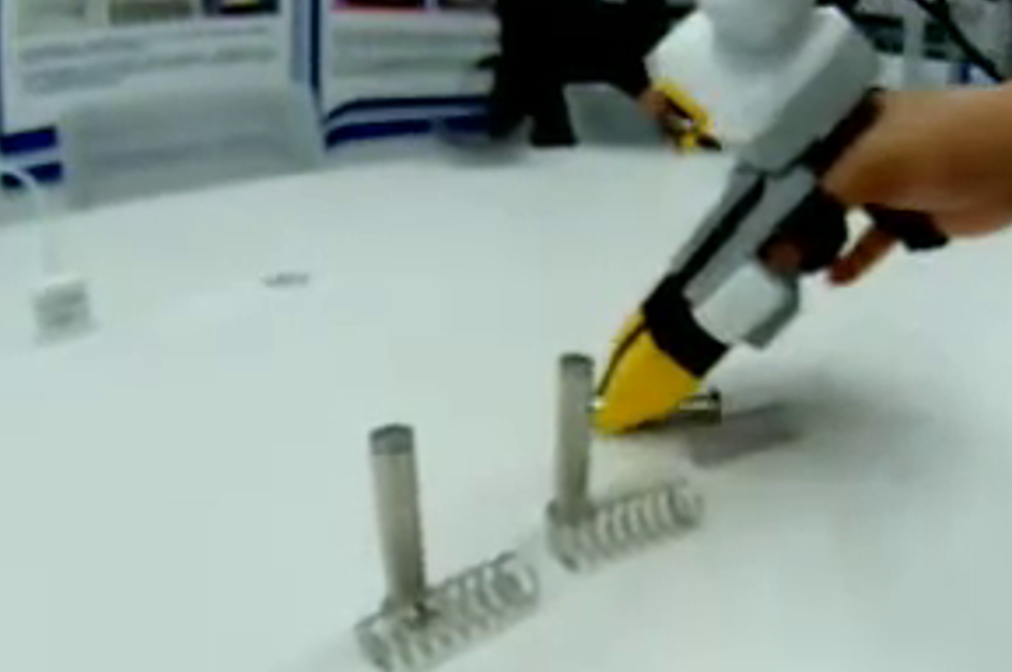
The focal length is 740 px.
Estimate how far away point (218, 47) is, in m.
1.895
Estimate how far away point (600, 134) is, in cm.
143.8
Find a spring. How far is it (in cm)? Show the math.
Location: (635, 519)
Edge pixels: (555, 548), (700, 495)
Apparent size = √((700 - 555)² + (548 - 495)²) = 154 px
Real size ≈ 5.2 cm
Depth = focal length · real size / apparent size = 740 · 5.2 / 154 = 25.0 cm
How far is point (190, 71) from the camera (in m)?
1.859
